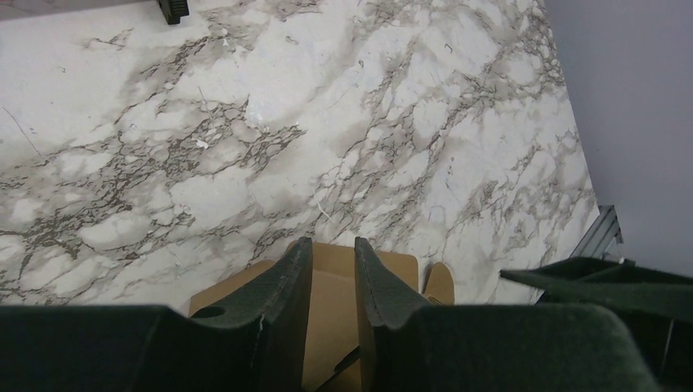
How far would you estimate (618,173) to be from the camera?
68.0 cm

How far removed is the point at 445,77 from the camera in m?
0.44

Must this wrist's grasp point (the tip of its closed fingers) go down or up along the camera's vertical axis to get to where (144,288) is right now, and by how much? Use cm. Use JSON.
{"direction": "down", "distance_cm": 4.2}

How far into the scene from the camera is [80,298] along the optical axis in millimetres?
221

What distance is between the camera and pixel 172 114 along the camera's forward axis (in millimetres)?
258

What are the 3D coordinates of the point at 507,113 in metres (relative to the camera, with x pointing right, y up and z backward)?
(0.232, 0.127, -0.520)

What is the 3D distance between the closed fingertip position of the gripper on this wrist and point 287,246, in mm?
165

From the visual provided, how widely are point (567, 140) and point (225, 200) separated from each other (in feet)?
2.02

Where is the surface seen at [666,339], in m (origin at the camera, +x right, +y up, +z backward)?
(0.168, -0.074, -0.186)

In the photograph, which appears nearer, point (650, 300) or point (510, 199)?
point (650, 300)

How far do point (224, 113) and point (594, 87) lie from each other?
2.200 ft

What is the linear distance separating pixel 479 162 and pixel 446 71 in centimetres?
12.7

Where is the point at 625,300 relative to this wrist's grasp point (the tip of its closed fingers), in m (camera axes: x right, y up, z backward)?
(0.147, -0.032, -0.028)

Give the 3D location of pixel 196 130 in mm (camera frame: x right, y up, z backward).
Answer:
(-116, 53, -267)

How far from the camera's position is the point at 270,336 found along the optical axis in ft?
0.23

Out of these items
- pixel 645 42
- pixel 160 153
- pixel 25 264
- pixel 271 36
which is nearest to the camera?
pixel 25 264

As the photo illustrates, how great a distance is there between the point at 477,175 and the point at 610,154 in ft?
1.29

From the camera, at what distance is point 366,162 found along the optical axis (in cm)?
36.2

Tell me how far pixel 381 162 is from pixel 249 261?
169 millimetres

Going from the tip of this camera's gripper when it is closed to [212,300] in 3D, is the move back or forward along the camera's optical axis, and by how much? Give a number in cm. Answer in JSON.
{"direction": "forward", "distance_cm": 11.4}

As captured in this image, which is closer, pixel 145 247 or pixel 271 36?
pixel 145 247

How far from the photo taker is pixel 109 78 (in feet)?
0.78

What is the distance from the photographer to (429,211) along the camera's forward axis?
41.2 cm

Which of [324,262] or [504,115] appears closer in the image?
[324,262]

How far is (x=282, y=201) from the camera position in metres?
0.30

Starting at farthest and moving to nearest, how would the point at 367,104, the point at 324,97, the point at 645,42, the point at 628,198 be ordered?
the point at 628,198, the point at 645,42, the point at 367,104, the point at 324,97

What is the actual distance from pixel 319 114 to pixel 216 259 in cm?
15.7
